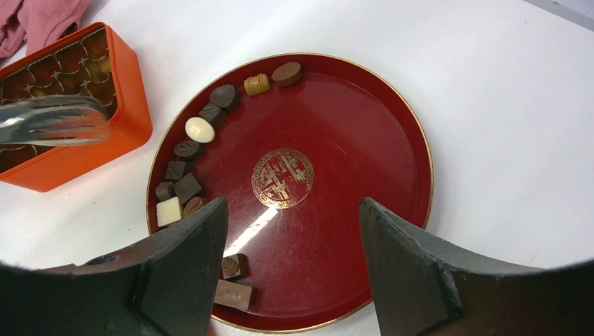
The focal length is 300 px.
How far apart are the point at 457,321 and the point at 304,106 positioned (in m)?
0.316

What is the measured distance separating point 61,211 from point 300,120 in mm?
328

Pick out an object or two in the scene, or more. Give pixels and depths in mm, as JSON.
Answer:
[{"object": "box", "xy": [129, 91], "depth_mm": 386}, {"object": "loose chocolate", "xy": [199, 129], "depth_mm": 358}, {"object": "plate", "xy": [392, 126], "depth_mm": 324}]

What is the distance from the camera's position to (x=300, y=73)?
1.222 feet

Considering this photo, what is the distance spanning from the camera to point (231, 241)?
316 millimetres

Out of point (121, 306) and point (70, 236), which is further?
point (70, 236)

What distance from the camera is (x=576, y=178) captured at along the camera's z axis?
276mm

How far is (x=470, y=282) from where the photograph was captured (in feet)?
0.177

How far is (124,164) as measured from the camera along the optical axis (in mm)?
391

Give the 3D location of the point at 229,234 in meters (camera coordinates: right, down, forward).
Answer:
(-0.070, 0.069, 0.320)

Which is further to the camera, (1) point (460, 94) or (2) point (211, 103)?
(2) point (211, 103)

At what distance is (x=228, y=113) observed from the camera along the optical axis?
1.234 ft

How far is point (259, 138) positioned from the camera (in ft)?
1.169

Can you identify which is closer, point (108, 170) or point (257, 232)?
point (257, 232)

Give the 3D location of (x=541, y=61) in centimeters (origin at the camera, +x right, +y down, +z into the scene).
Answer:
(26.5, -11.5, 32.3)

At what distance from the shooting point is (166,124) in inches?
15.76

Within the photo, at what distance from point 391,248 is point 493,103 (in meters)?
0.299

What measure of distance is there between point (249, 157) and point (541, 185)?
0.959 ft
